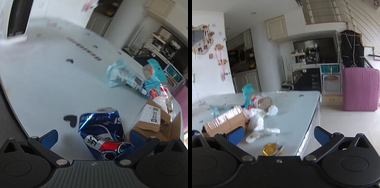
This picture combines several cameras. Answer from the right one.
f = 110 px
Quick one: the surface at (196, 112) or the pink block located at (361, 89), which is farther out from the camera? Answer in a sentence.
The pink block located at (361, 89) is deeper.
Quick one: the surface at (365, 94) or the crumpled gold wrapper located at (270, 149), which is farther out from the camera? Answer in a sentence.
The surface at (365, 94) is deeper.
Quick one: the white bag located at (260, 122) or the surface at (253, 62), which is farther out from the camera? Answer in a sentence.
The surface at (253, 62) is deeper.
